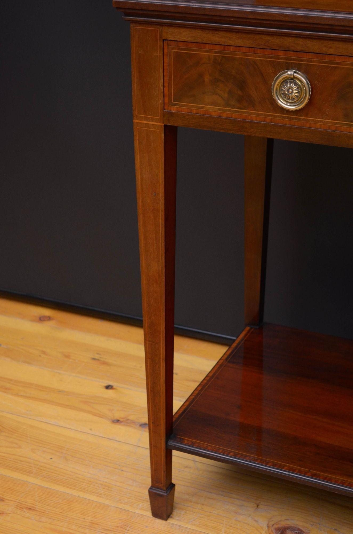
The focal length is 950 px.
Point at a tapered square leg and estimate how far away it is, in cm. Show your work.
Location: (157, 252)
Edges: (150, 27), (165, 517)
Apparent size = sqrt((165 - 150)^2 + (517 - 27)^2) = 490 px
True size ≈ 67.4 cm
Depth = focal length * true size / apparent size = 950 * 67.4 / 490 = 130.7 cm
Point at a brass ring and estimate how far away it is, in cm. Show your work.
Location: (291, 89)
Edges: (280, 72), (301, 107)
Apparent size = sqrt((301 - 280)^2 + (107 - 72)^2) = 41 px
True size ≈ 5.0 cm
Depth = focal length * true size / apparent size = 950 * 5.0 / 41 = 115.9 cm
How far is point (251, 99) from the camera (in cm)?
116.8
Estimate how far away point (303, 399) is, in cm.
153.4
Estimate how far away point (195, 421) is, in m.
1.478
